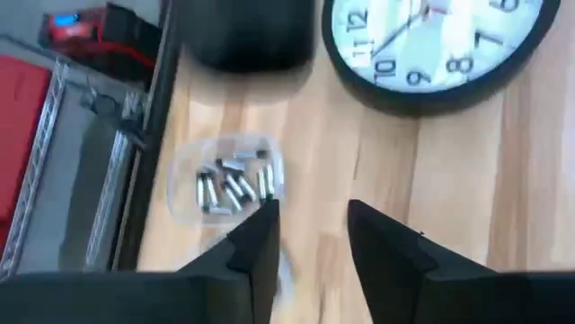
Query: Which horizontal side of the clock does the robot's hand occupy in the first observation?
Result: Left
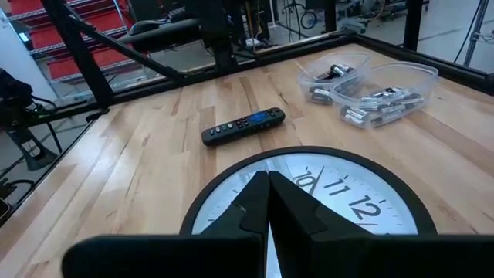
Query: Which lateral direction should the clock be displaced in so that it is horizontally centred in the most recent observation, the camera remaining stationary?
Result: Left
